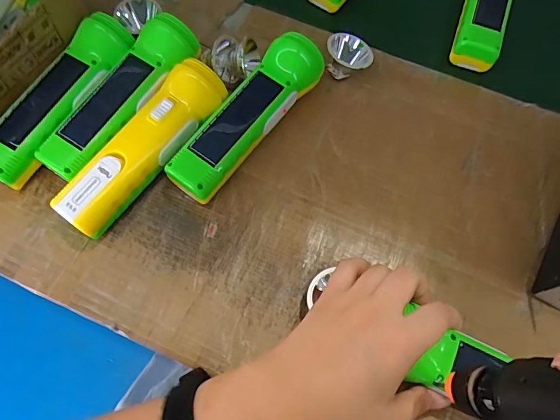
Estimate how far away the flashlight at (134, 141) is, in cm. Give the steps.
Edges: (212, 70), (71, 224)
True size ~ 17.2 cm
Size in pixels = sqrt((212 - 71)**2 + (224 - 70)**2) = 209 px
Focal length ~ 420 px
Depth = focal length * true size / size in pixels = 420 * 17.2 / 209 = 34.6 cm
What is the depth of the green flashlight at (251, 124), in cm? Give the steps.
Edges: (312, 41), (183, 191)
True size ~ 17.0 cm
Size in pixels = sqrt((312 - 183)**2 + (191 - 41)**2) = 198 px
Depth = focal length * true size / size in pixels = 420 * 17.0 / 198 = 36.1 cm
